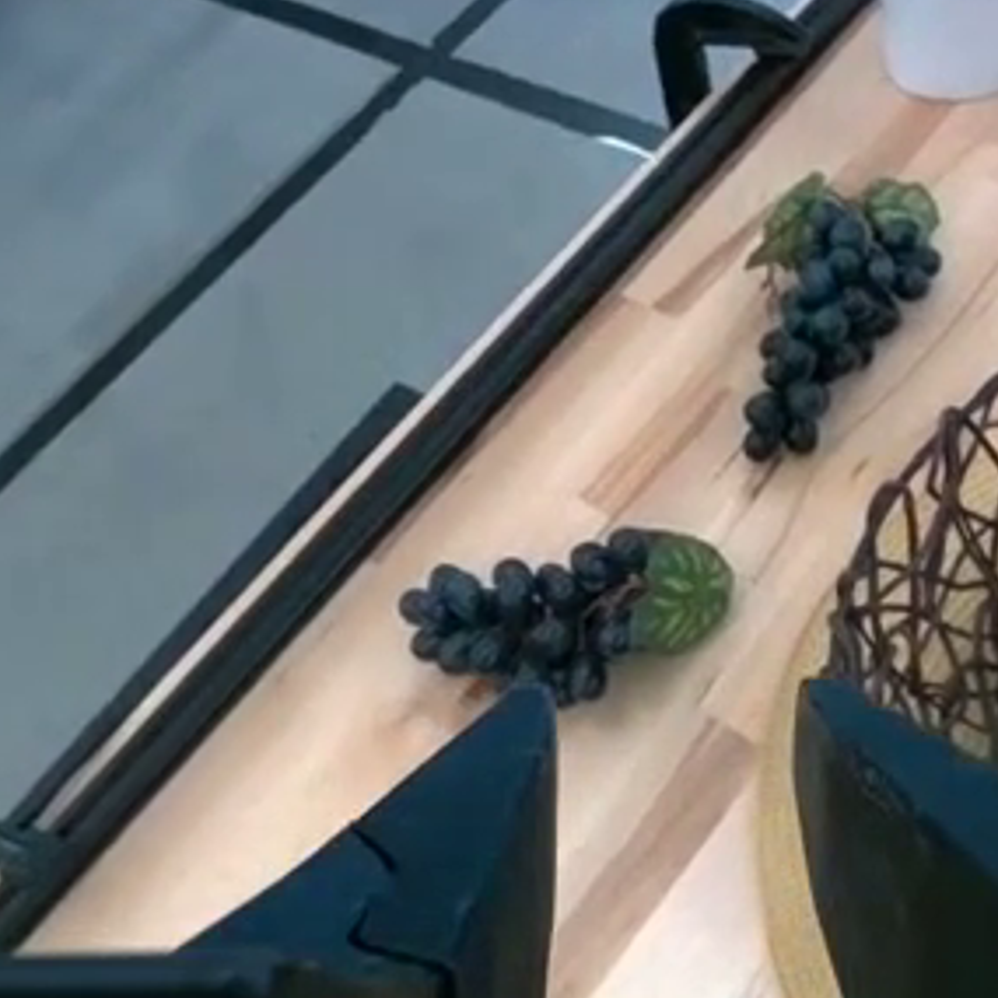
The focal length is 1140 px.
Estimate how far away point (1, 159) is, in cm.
251.8
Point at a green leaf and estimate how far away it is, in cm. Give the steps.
Location: (684, 597)
Opposite edges: (666, 653), (701, 539)
Size in pixels = sqrt((701 - 666)^2 + (653 - 539)^2) = 119 px
True size ≈ 5.1 cm
Distance from the camera = focal length * true size / size in pixels = 1140 * 5.1 / 119 = 48.9 cm
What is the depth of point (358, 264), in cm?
201.3
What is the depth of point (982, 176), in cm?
60.9
